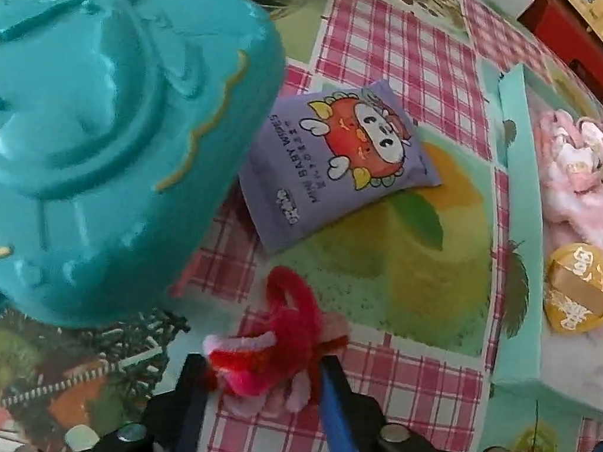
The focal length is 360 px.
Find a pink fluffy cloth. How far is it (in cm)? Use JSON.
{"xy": [265, 372], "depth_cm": 11.2}
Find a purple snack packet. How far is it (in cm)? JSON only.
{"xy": [327, 154], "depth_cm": 14.0}
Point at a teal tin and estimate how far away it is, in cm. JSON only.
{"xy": [59, 162], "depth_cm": 4.5}
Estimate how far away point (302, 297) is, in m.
0.122
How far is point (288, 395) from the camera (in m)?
0.124
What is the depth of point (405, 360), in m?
0.142
